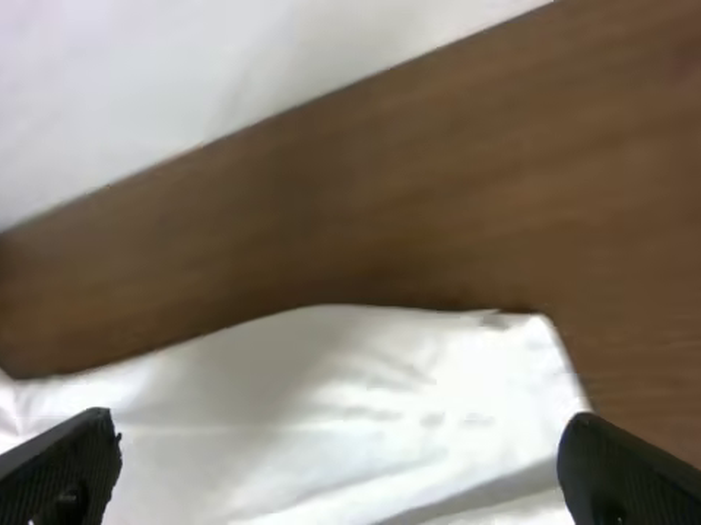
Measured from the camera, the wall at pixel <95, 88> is 36.4 centimeters away.
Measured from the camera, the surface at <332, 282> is 31.8 centimeters away.
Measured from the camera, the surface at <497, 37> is 31.1 centimeters away.
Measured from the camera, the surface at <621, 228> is 24.3 centimeters away.
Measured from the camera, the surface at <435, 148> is 30.9 centimeters away.
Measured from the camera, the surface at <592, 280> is 24.2 centimeters away.
